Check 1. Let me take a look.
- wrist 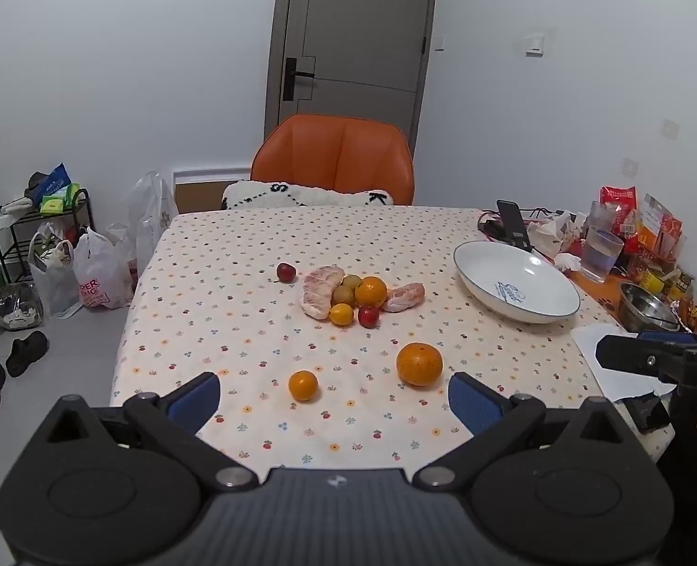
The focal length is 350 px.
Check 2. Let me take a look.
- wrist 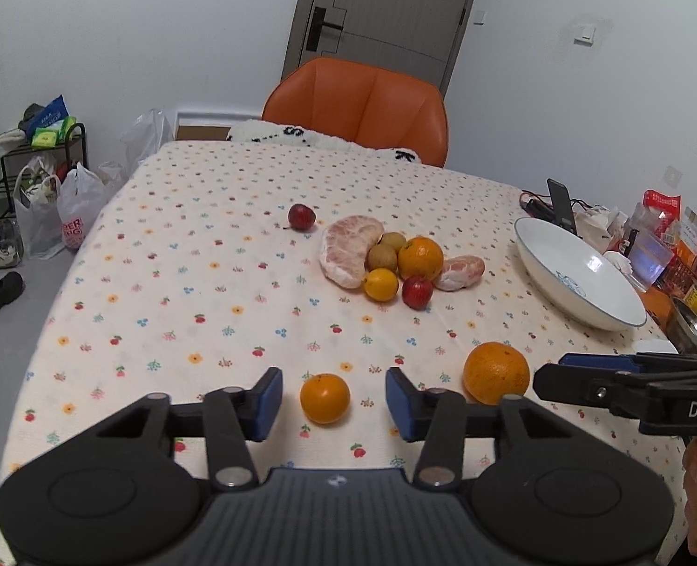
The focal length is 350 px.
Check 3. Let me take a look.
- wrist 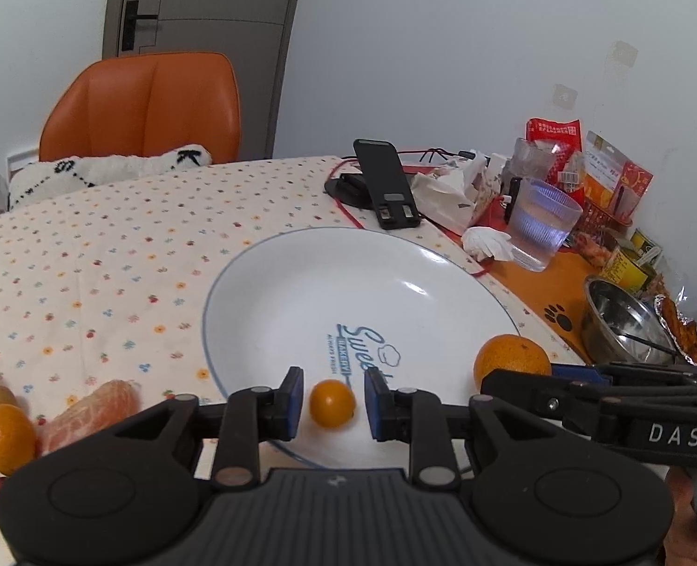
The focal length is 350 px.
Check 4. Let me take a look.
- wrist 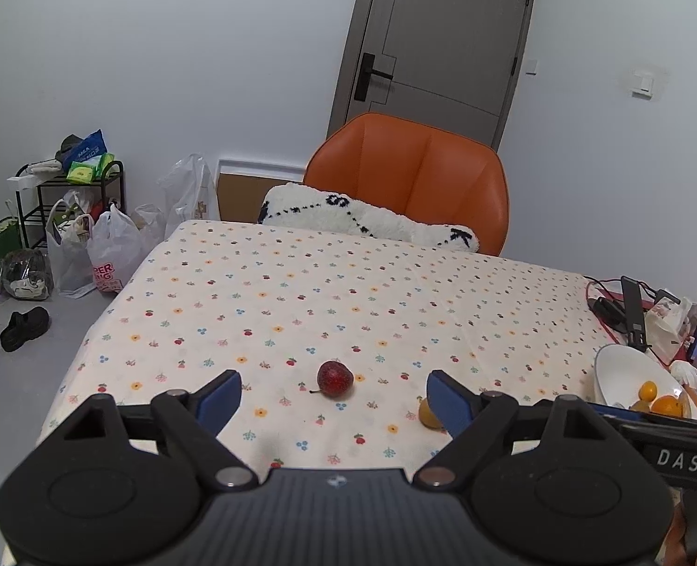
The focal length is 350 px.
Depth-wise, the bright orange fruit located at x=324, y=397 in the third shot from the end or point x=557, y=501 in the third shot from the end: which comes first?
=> Point x=557, y=501 in the third shot from the end is nearer.
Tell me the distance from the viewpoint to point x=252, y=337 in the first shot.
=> About 34 centimeters.
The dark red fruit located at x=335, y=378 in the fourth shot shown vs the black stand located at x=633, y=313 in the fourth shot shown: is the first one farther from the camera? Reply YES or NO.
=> NO
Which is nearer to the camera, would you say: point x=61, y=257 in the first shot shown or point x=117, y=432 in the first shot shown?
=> Looks like point x=117, y=432 in the first shot shown.
